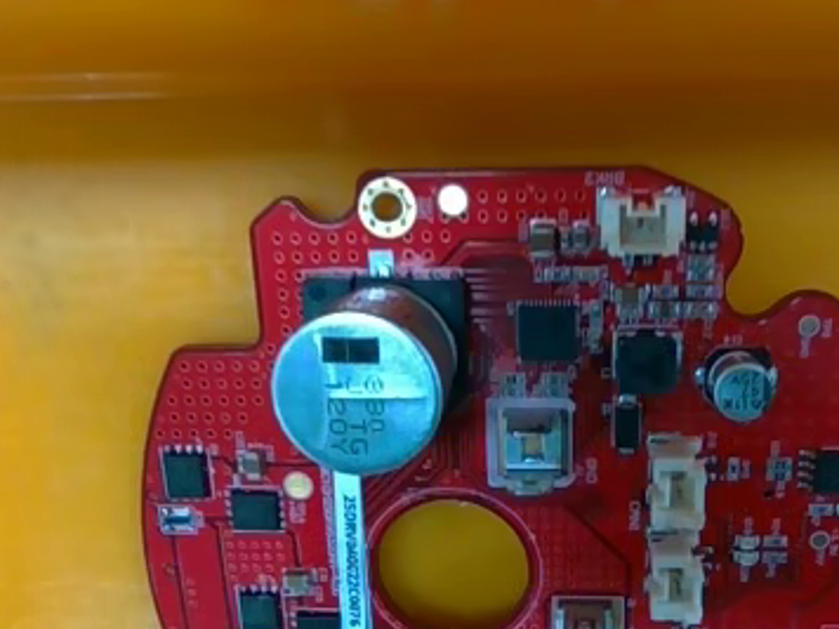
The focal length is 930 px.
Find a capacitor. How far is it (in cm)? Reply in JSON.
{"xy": [378, 375], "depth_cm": 8.7}
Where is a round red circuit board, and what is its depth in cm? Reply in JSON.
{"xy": [790, 517], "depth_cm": 10.6}
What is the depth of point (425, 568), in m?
0.115
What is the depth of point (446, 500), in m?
0.109
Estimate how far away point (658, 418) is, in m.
0.103
